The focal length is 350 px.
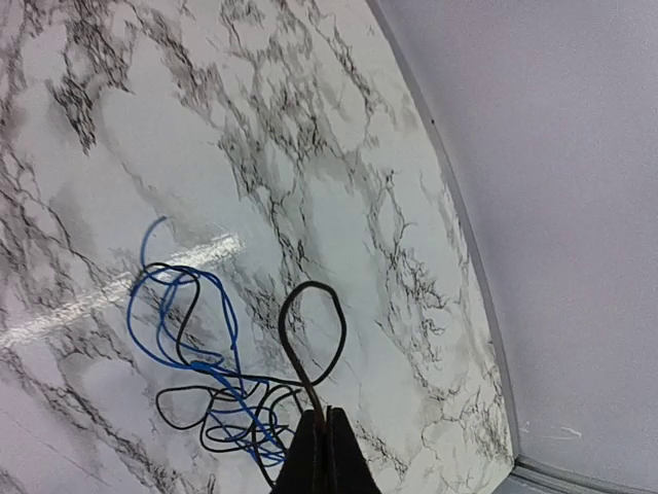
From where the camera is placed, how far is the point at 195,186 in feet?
0.800

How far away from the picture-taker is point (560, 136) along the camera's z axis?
0.875 feet

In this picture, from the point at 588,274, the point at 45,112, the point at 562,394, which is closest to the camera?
the point at 45,112

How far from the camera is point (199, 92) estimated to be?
250mm

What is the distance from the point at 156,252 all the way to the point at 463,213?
314mm

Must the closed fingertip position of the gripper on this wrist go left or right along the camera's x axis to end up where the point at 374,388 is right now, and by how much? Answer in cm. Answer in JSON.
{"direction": "right", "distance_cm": 4.8}

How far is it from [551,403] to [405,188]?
0.347 meters

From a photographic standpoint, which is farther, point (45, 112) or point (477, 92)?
point (477, 92)

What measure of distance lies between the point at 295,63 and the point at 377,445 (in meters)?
0.361

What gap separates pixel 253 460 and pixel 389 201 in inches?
10.04

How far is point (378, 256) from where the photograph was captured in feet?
1.030

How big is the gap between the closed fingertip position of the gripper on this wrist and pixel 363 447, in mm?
239

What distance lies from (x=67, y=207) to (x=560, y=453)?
637 millimetres

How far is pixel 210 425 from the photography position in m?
0.229

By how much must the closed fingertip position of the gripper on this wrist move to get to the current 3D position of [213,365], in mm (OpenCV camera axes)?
(-78, 35, 143)

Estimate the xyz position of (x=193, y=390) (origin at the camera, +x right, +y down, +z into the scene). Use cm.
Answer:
(-9.0, 10.4, 22.8)

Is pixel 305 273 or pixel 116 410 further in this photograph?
pixel 305 273

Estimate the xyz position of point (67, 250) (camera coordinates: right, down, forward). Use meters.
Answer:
(-0.170, 0.004, 0.196)

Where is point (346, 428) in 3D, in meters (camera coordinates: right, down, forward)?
(0.007, 0.046, 0.080)

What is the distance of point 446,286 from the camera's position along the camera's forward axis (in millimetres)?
352

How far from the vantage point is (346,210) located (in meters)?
0.302

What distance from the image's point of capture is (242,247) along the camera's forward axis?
25.6 centimetres

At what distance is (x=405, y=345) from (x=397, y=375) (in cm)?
2.9

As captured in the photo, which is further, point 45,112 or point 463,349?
point 463,349

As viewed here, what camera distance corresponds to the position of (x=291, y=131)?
0.285 meters

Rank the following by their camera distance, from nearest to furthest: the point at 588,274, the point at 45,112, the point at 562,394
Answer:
the point at 45,112, the point at 588,274, the point at 562,394

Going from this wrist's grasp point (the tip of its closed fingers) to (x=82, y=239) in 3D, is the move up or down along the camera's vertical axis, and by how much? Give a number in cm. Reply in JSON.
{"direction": "up", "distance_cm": 5.5}
